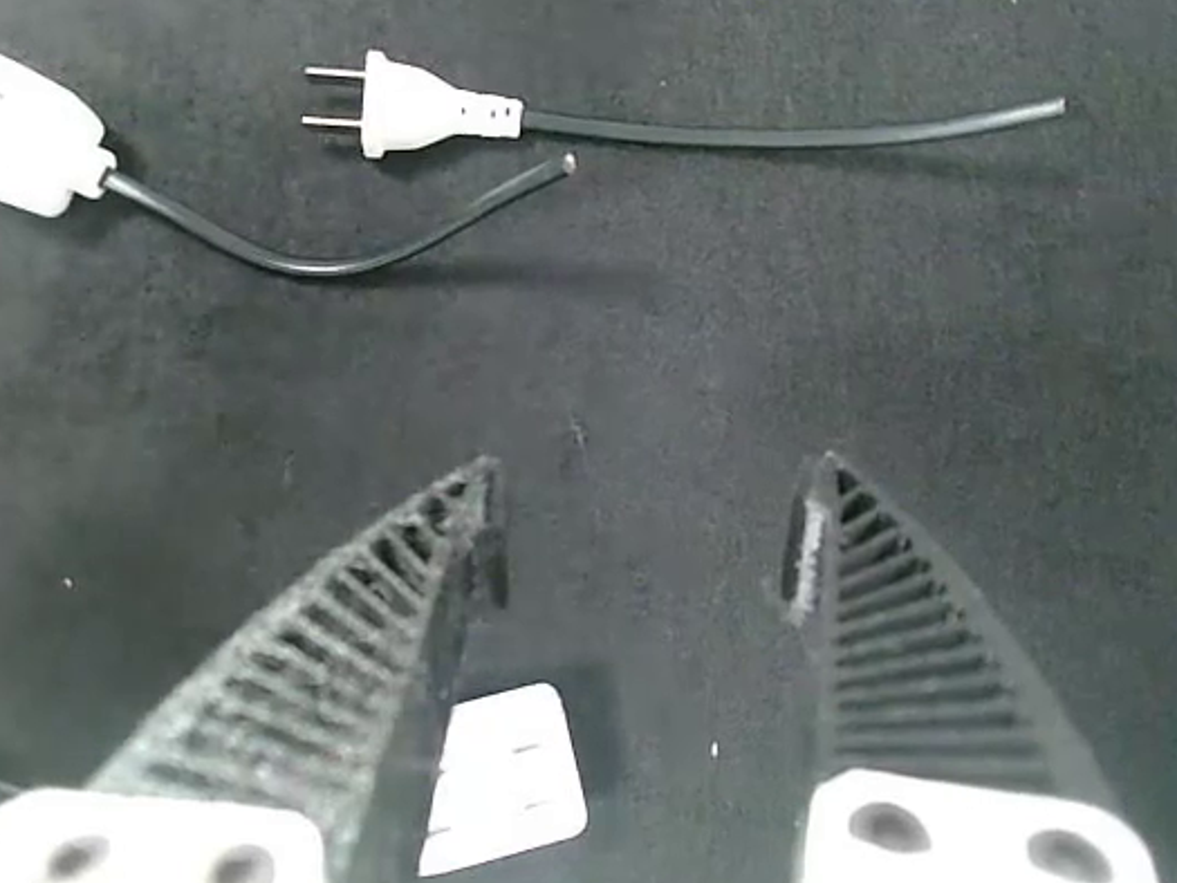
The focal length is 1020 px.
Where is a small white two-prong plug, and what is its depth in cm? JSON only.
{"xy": [413, 108], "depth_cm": 24.6}
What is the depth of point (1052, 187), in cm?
25.4
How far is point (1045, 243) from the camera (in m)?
0.251
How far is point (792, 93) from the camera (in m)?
0.256
